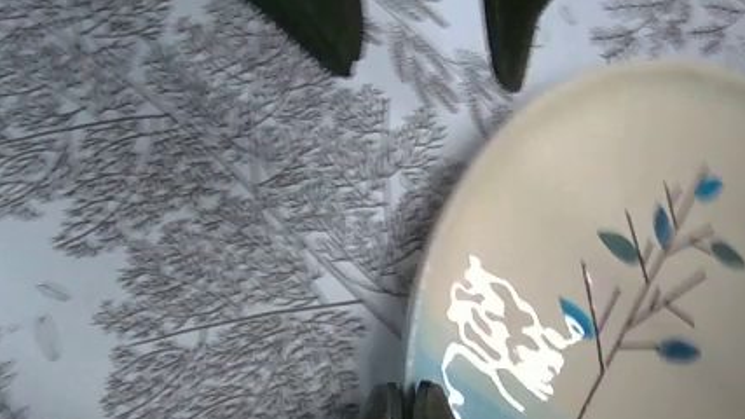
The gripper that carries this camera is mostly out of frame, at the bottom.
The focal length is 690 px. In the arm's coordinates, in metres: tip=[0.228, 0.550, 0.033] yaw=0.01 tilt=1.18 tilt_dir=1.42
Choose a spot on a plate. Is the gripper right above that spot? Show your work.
Plate: at (672, 283)
Going straight down, the gripper lands at: (397, 406)
Error right in the picture: about 0.078 m
Error up in the picture: about 0.037 m
Picture right, in the arm's axes = (cos(yaw), sin(yaw)) = (cos(0.01), sin(0.01)) = (1.000, 0.010)
Picture up, in the arm's axes = (-sin(yaw), cos(yaw)) = (-0.010, 1.000)
Move = error right * picture right + error up * picture up = 0.078 * (1.000, 0.010) + 0.037 * (-0.010, 1.000) = (0.078, 0.038) m
Goal = tip + move = (0.228, 0.550) + (0.078, 0.038) = (0.306, 0.588) m
Distance to move = sqrt(0.078^2 + 0.038^2) = 0.087 m
Lined up (within 0.02 m)? 0.087 >= 0.02, so no
